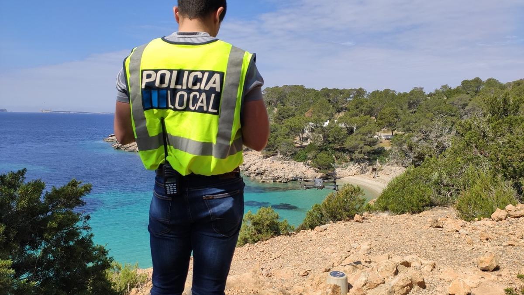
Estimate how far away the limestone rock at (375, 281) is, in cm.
346.3
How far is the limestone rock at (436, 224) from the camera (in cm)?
644.9
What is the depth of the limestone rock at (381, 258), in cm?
459.4
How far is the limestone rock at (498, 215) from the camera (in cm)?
594.9
